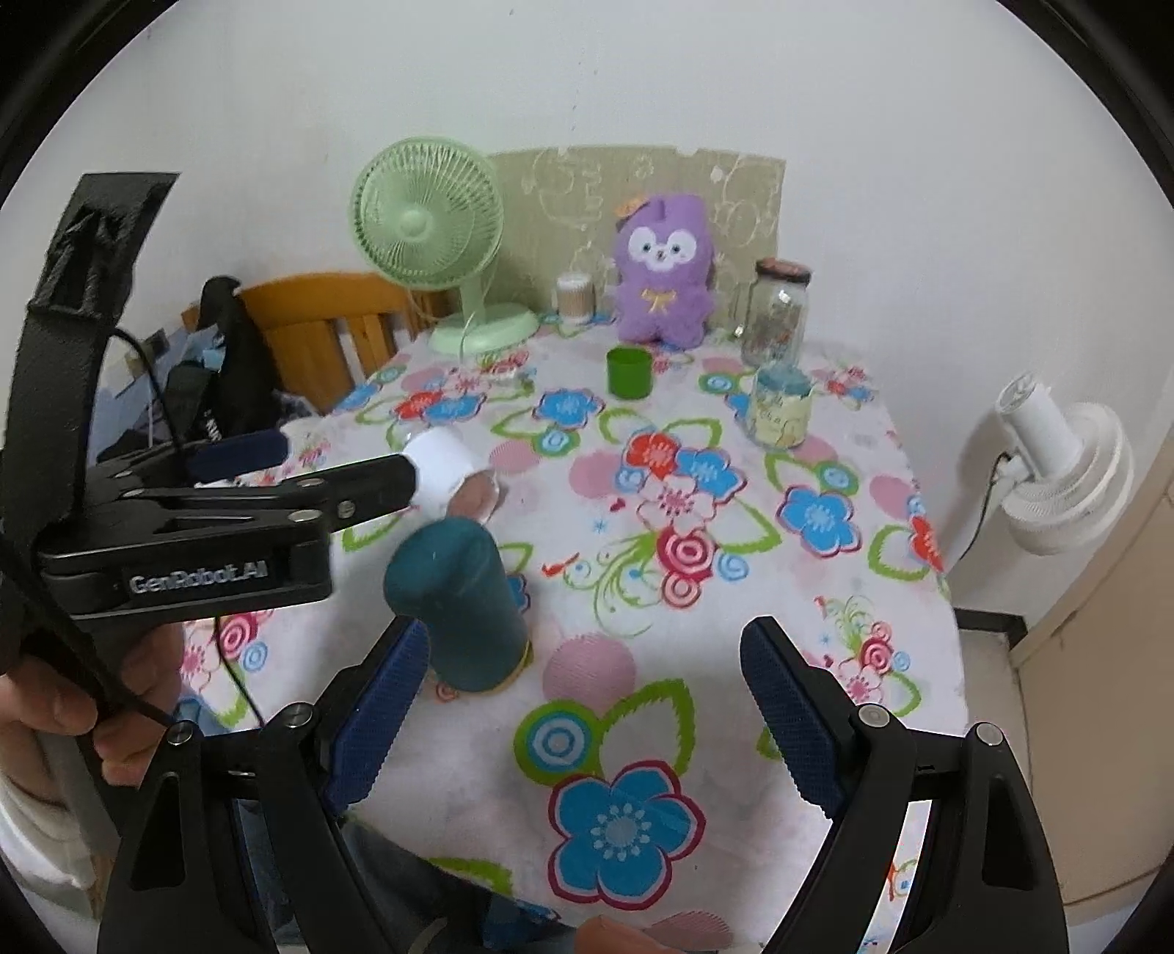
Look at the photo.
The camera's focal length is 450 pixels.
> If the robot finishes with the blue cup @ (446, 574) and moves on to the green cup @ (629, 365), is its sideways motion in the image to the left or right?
right
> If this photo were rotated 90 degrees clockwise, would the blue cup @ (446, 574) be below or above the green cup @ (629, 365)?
above
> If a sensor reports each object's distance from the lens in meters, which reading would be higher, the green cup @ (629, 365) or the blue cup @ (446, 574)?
the green cup
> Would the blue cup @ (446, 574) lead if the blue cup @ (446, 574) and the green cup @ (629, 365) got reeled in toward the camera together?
yes
